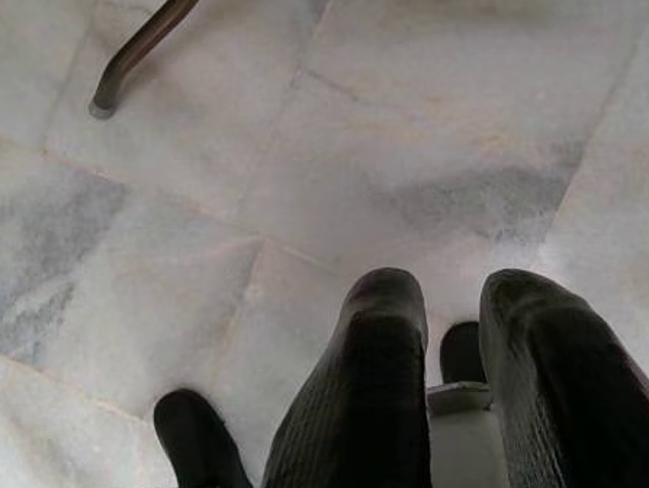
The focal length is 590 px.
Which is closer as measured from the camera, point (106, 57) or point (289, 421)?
point (289, 421)

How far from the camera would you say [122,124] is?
740mm

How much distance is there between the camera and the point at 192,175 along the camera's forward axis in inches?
27.95

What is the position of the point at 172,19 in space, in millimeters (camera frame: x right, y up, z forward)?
(-148, 220, 584)

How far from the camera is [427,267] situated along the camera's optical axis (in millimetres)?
635

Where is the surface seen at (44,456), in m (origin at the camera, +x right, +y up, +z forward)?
(-0.337, -0.257, 0.726)

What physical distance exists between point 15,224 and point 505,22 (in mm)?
644

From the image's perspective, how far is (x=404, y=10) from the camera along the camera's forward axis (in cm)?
66.4

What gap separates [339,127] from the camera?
0.67m

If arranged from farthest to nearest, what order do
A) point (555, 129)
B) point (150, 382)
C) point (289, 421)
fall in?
point (150, 382)
point (555, 129)
point (289, 421)

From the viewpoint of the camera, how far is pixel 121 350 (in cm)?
71.1

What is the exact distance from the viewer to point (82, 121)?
756 mm

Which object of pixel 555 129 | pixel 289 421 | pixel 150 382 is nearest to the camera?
pixel 289 421

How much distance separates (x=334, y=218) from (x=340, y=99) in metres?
0.14

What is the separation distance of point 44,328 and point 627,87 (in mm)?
731

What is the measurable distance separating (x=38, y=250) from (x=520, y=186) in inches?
23.08

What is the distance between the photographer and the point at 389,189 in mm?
652

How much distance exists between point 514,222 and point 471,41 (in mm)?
209

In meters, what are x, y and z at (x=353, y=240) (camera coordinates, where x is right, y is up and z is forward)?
(0.033, 0.004, 0.656)

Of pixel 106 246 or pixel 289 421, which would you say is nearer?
pixel 289 421

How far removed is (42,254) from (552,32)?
2.159 feet

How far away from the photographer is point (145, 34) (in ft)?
1.98
